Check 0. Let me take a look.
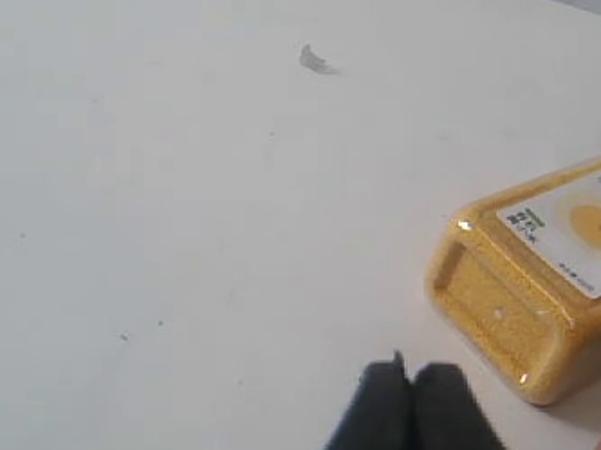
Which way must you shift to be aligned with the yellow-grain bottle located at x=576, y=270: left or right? Right, judging by the image.
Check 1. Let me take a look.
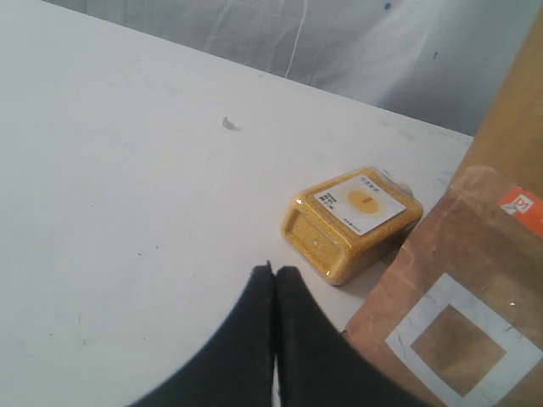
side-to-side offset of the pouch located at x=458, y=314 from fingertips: Close to 112 millimeters right.
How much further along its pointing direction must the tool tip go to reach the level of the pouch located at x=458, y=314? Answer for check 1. Roughly 110 millimeters.
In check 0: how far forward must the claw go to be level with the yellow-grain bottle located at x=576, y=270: Approximately 236 millimeters.
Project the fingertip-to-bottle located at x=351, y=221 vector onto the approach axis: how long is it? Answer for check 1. 237 millimeters along the approach axis.
